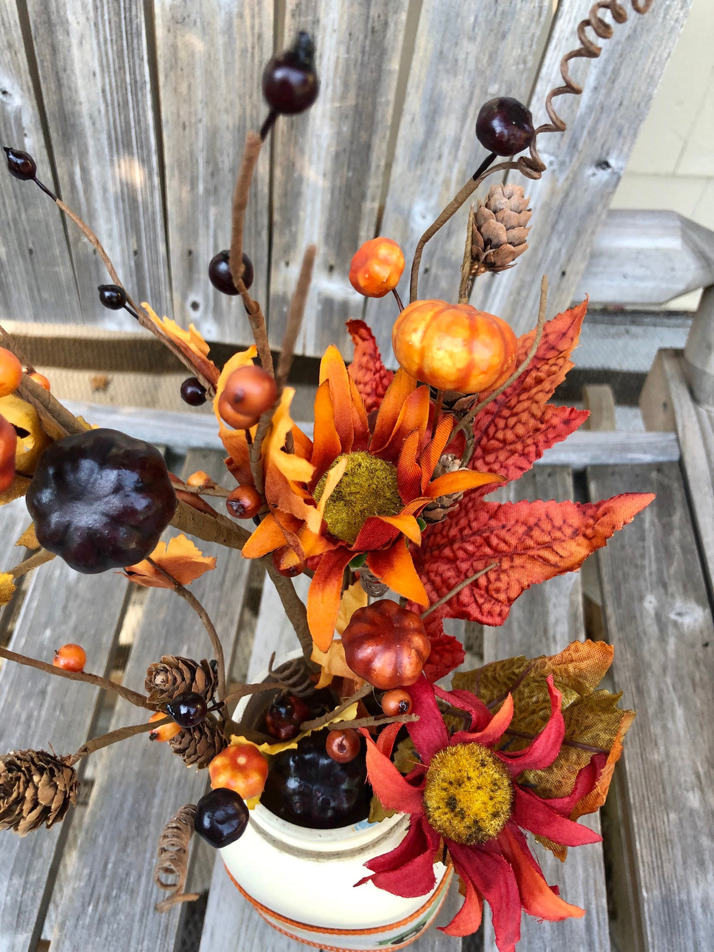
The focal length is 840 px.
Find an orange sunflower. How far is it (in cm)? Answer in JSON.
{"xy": [350, 486], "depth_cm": 31.7}
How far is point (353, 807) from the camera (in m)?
0.401
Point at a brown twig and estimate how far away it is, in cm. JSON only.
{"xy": [514, 375], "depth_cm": 28.5}
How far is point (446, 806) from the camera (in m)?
0.320
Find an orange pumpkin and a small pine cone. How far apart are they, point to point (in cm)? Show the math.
Orange pumpkin: at (454, 346), depth: about 26.3 cm
Small pine cone: at (500, 228), depth: about 29.2 cm
Offset in the image plane: about 4.9 cm
Depth offset = 29.2 - 26.3 = 2.9 cm
Straight-line distance = sqrt(offset in the image plane^2 + depth offset^2) = sqrt(4.9^2 + 2.9^2) = 5.7 cm
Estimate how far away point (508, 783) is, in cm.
32.4
